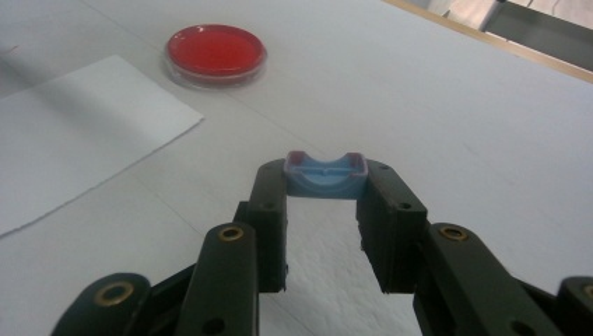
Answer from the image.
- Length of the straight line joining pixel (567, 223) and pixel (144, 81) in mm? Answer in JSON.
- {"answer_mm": 297}
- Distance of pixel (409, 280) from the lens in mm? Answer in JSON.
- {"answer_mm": 69}
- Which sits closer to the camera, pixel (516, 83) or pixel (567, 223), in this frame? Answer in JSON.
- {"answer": "pixel (567, 223)"}
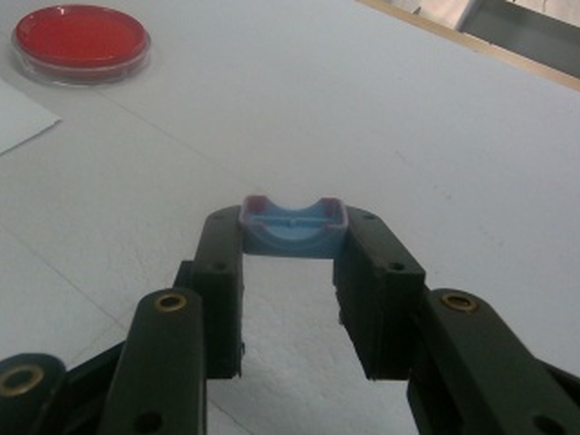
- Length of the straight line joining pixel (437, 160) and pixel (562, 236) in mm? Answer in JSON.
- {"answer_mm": 76}
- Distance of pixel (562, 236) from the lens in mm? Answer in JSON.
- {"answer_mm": 223}
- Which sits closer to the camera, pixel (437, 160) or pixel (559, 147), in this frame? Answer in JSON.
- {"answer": "pixel (437, 160)"}
